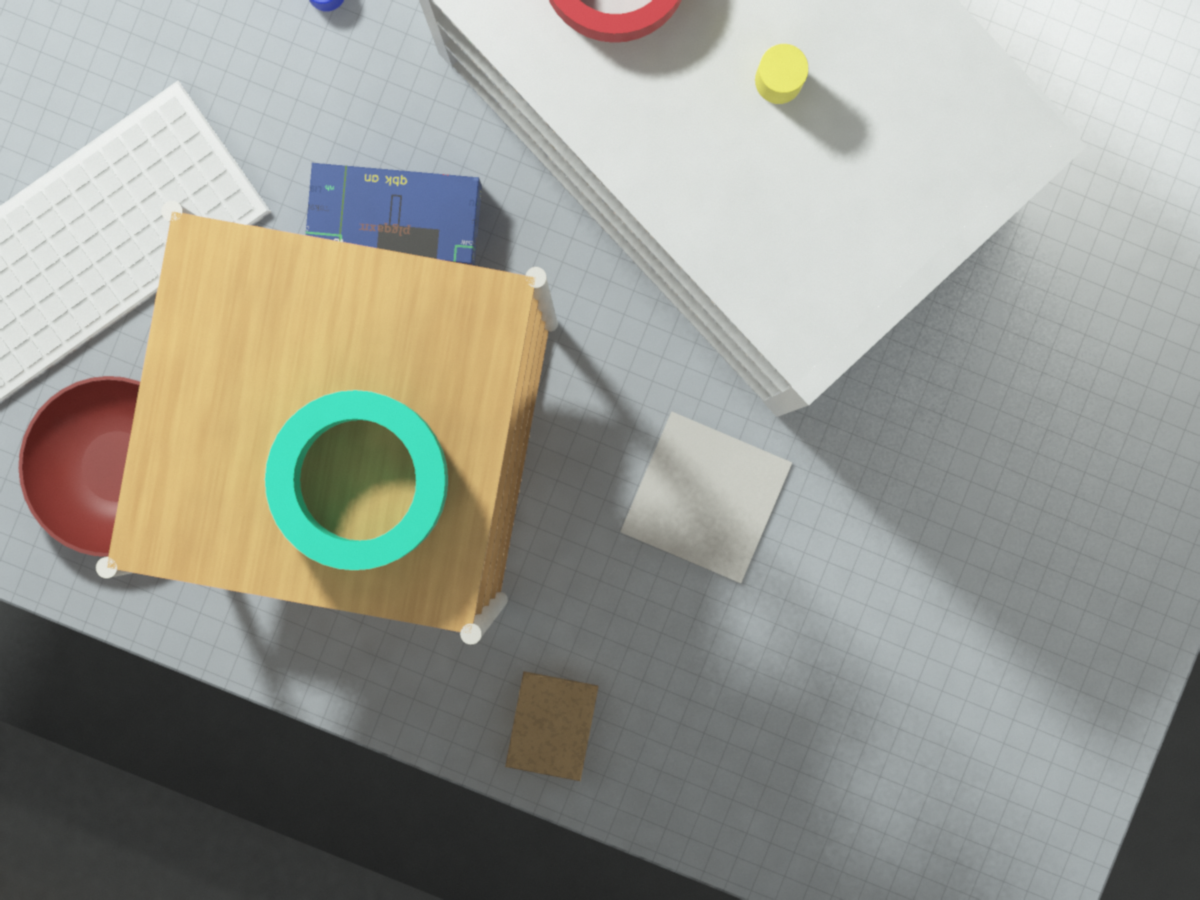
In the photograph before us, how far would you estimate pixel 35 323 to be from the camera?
8.819ft

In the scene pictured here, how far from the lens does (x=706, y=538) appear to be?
2699mm

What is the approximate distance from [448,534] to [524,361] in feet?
0.64

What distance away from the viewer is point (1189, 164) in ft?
8.88

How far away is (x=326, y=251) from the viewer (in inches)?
82.47

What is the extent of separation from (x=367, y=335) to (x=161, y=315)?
0.13 meters

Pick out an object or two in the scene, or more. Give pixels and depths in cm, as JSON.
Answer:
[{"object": "box", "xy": [396, 210], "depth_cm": 263.7}]

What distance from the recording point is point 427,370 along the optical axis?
2094 millimetres

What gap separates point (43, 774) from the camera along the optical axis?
132.50 inches

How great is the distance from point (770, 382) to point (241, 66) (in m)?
0.52

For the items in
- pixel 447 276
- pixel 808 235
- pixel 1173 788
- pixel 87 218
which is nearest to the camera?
pixel 447 276

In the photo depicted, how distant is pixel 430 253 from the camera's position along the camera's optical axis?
263.6 cm

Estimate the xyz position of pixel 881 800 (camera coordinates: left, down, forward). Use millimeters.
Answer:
(-229, 286, 2702)

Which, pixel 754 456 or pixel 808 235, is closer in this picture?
pixel 808 235

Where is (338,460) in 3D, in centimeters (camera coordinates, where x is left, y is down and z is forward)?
(16.5, 0.7, 209.3)

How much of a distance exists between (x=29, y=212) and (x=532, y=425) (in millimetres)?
443

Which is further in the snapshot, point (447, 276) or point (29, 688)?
point (29, 688)

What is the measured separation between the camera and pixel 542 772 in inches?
105.53
